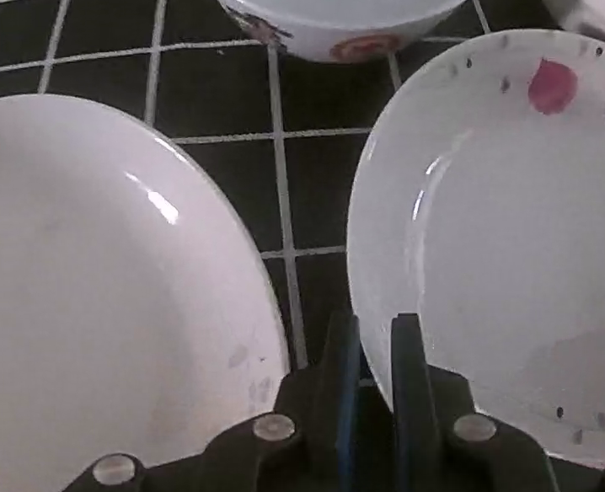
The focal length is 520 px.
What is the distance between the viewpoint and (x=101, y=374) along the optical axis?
0.509 feet

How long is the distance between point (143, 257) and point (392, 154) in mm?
88

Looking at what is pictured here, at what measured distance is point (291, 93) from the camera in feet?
0.666

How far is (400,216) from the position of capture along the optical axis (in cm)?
17.1

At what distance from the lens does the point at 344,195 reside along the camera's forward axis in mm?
189

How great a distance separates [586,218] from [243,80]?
0.150 metres

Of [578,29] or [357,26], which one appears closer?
[357,26]

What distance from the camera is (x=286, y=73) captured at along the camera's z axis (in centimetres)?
20.6

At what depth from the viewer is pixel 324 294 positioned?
177mm

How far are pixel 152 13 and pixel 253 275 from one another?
14.3 centimetres

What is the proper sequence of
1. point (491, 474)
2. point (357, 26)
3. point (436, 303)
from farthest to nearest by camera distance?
point (436, 303), point (357, 26), point (491, 474)

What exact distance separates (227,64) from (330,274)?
0.098 meters

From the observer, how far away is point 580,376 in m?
0.163

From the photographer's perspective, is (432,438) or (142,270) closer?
(432,438)

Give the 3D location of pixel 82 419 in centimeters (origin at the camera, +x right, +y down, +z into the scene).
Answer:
(-7.2, 5.6, 15.0)

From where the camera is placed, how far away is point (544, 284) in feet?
0.571

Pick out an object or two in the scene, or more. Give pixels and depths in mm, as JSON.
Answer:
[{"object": "plain white plate", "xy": [39, 326], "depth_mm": 158}]

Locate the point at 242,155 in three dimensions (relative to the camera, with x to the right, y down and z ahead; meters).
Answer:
(-0.023, -0.034, 0.193)
